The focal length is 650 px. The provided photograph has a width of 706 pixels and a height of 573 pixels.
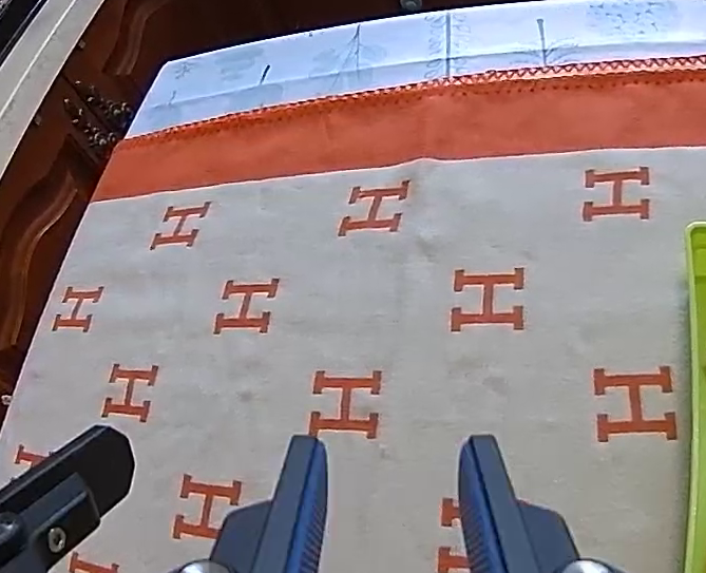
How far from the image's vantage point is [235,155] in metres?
0.558

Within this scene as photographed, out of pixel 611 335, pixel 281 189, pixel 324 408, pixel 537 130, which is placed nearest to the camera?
pixel 611 335

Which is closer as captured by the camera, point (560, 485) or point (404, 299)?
point (560, 485)

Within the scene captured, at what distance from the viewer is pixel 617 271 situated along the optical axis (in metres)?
0.381

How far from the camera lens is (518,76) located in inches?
19.64

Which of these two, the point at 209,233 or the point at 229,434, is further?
the point at 209,233

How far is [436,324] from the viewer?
15.97 inches

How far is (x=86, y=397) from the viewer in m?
0.474

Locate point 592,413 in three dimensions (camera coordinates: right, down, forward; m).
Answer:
(0.135, 0.072, 0.342)

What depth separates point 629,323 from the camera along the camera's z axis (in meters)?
0.361

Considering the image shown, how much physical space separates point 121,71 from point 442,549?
0.745 m

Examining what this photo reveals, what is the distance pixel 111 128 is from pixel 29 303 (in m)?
0.265

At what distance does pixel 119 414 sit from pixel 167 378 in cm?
4.8

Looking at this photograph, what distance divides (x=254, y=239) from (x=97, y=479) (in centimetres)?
36.9

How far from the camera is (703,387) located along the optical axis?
321 mm

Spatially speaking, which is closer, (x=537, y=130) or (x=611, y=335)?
(x=611, y=335)

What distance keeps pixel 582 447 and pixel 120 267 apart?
39.9 centimetres

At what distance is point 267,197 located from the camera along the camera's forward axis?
51.7cm

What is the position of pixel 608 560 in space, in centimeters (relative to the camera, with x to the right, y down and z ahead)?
(13.1, 14.4, 29.6)

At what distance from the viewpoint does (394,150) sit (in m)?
0.495

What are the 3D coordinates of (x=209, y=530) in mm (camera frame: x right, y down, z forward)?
(-92, 154, 382)

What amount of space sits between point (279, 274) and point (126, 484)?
1.078 feet

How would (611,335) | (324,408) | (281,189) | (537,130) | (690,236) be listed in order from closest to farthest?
(690,236) < (611,335) < (324,408) < (537,130) < (281,189)
